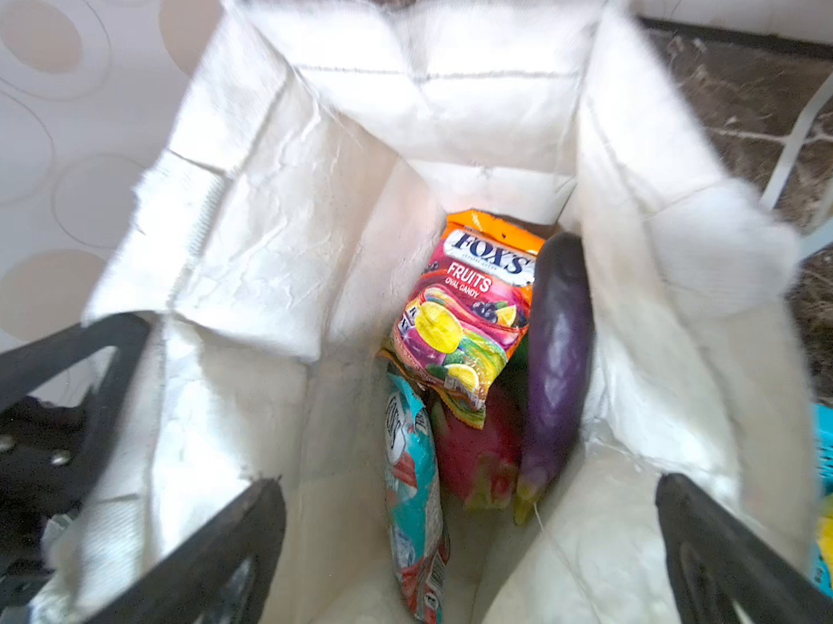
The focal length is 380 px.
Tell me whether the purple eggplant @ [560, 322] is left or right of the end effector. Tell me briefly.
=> For the purple eggplant, it's right.
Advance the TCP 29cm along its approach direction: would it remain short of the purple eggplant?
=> no
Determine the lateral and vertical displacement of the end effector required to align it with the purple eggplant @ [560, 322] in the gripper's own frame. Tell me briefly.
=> Move the gripper 6.4cm right and 5.5cm down.
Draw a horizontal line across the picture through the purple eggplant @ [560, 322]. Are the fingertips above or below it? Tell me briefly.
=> The fingertips appear below the purple eggplant @ [560, 322] in the picture.
